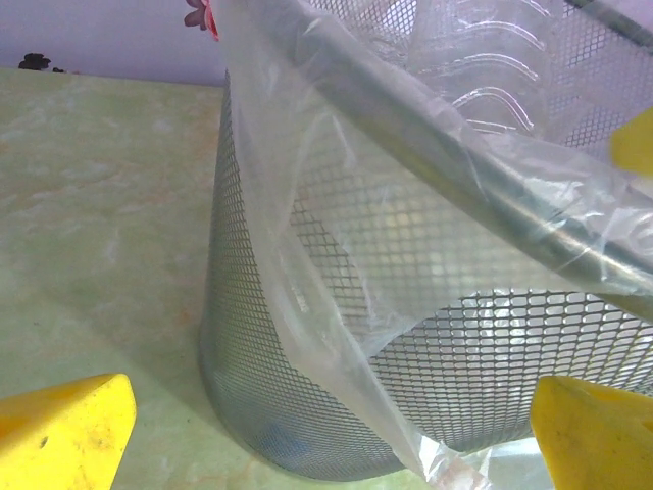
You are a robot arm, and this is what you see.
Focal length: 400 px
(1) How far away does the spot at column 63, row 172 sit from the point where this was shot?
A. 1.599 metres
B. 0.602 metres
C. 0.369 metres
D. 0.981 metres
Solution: C
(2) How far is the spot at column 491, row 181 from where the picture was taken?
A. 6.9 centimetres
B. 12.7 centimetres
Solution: A
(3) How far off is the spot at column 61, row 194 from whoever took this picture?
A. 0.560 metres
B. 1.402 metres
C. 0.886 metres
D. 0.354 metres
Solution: D
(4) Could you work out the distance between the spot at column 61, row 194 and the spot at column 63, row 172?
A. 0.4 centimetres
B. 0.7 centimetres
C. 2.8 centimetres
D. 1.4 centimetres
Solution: C
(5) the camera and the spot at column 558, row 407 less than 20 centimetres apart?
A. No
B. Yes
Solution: B
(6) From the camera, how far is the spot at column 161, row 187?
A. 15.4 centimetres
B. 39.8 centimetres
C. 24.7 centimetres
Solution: B
